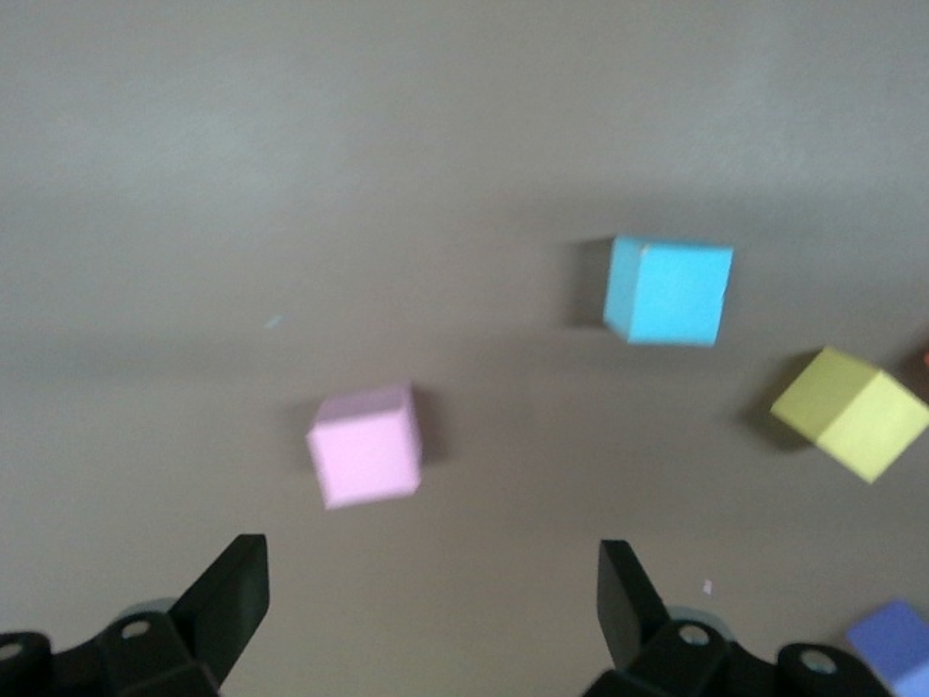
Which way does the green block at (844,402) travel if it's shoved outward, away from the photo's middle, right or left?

Right.

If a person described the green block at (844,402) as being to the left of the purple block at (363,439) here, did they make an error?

Yes.

